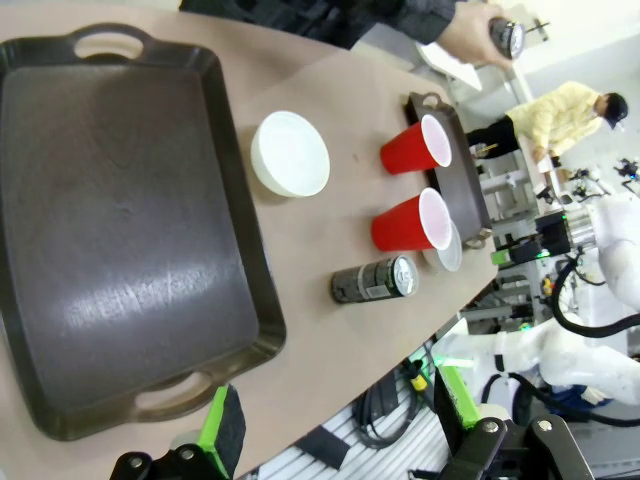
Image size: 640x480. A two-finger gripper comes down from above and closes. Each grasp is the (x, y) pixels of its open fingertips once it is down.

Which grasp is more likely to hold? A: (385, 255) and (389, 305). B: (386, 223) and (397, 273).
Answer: A

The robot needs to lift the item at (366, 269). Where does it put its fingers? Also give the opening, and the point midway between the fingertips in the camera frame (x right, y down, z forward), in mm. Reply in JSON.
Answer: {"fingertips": [[382, 252], [391, 306]], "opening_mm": 69, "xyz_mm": [86, 43, 457]}

